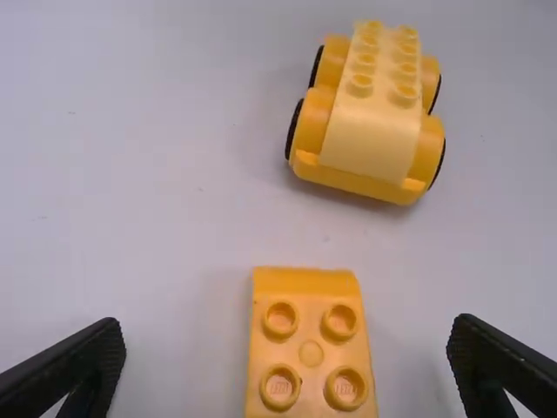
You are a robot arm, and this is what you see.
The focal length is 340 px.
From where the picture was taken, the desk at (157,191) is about 137 millimeters away.
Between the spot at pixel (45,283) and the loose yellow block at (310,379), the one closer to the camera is the loose yellow block at (310,379).
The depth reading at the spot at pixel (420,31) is 251 millimeters.
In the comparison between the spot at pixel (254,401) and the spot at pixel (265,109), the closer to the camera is the spot at pixel (254,401).
